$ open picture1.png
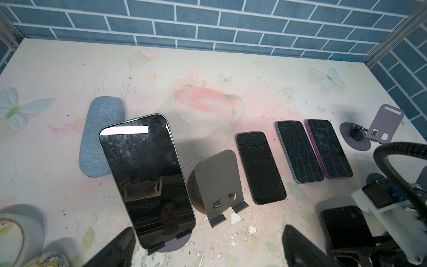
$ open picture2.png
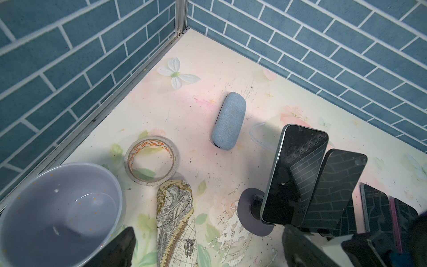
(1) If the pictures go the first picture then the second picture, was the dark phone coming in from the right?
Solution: No.
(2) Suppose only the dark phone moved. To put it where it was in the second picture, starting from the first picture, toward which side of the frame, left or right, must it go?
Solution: Right.
